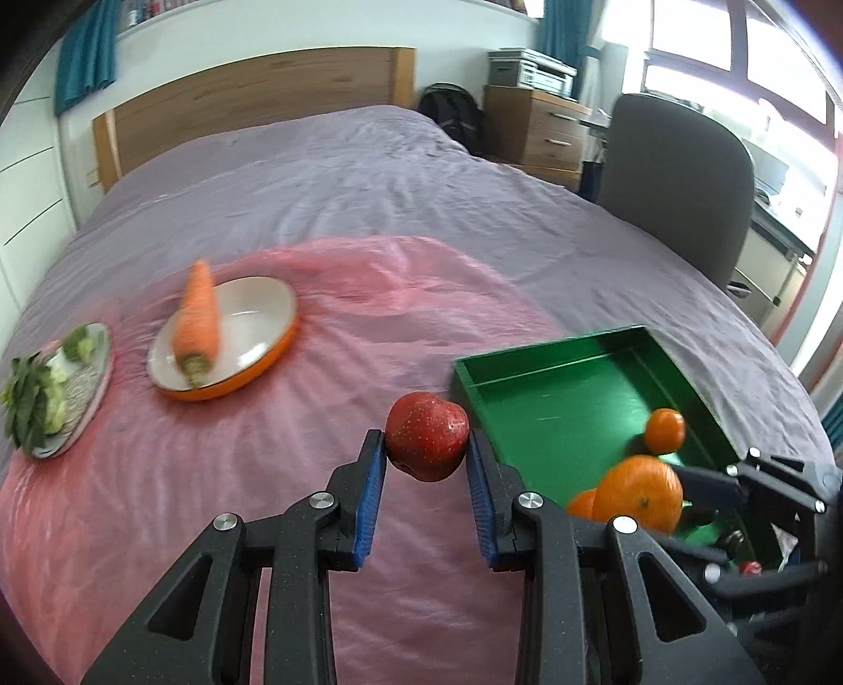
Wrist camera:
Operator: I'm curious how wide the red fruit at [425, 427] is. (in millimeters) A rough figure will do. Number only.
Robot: 28
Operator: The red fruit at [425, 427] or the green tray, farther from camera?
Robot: green tray
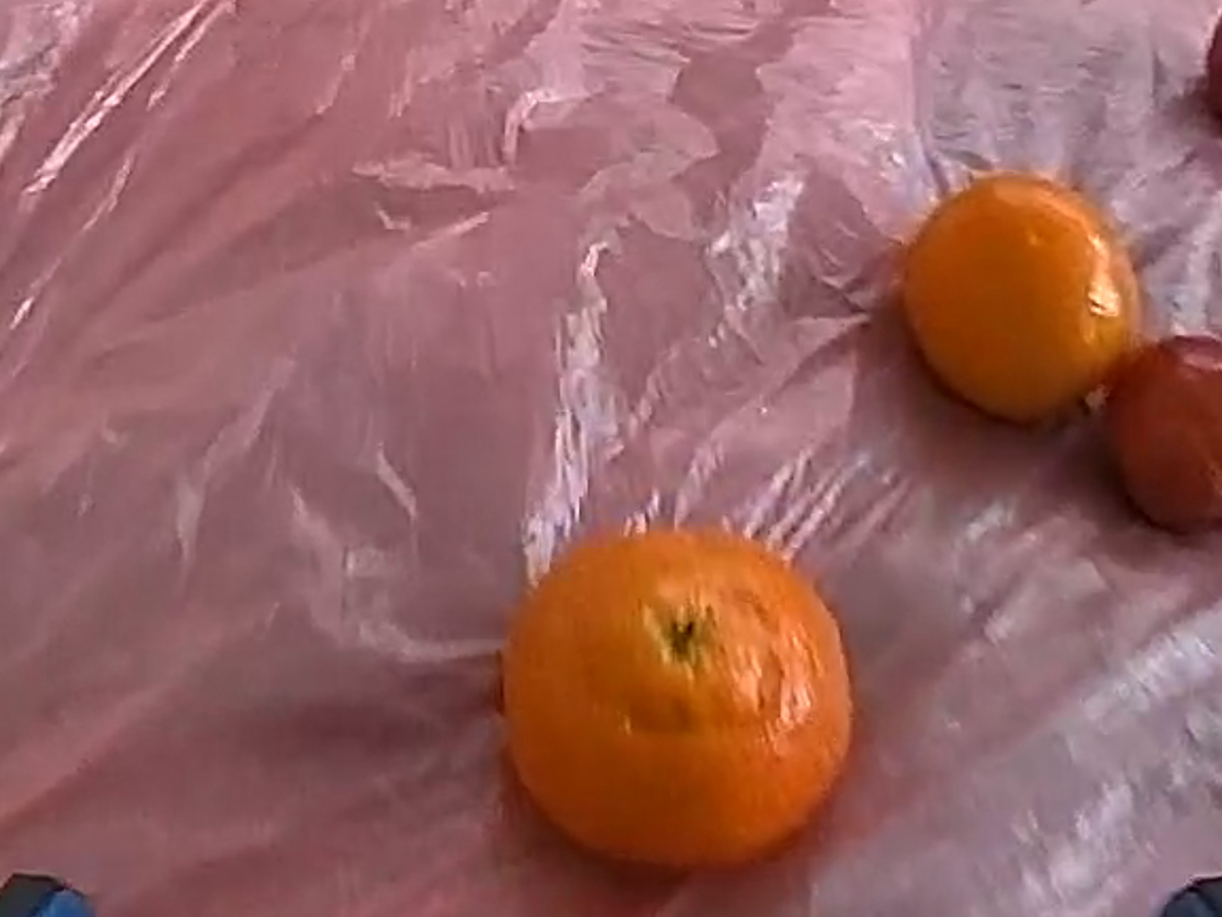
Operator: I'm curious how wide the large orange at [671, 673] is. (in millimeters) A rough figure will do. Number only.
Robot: 43
